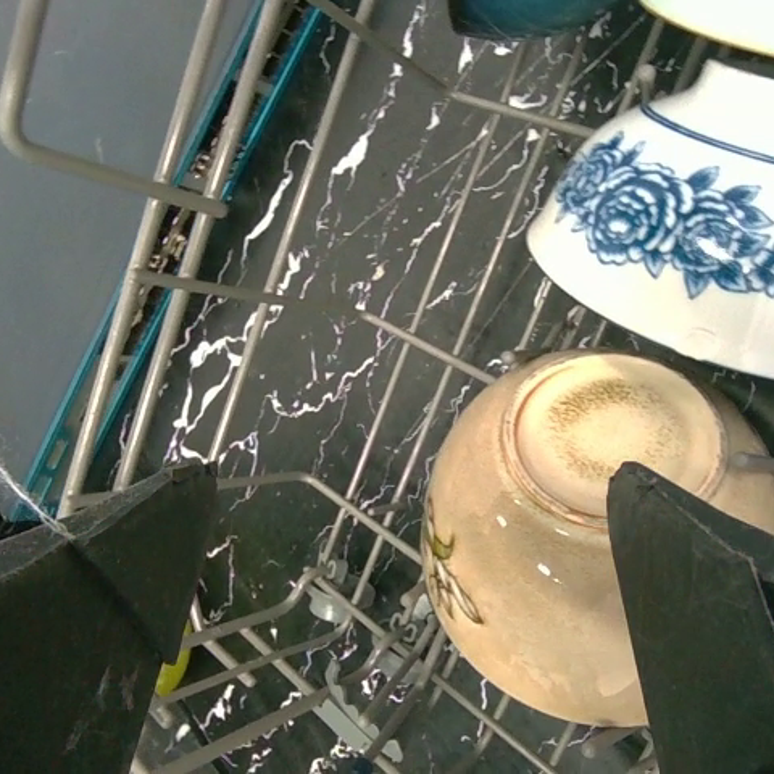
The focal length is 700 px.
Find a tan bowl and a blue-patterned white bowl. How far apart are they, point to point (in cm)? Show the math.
Tan bowl: pixel (581, 411), depth: about 19.4 cm
Blue-patterned white bowl: pixel (739, 229), depth: about 15.5 cm
Gap in the image plane: about 5.0 cm
Depth gap = 19.4 - 15.5 = 3.9 cm
Distance = sqrt(gap in the image plane^2 + depth gap^2) = sqrt(5.0^2 + 3.9^2) = 6.3 cm
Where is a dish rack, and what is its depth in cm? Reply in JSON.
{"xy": [410, 668], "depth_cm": 36.2}
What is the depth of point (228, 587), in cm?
43.3
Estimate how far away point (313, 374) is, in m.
0.40
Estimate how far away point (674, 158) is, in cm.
16.5
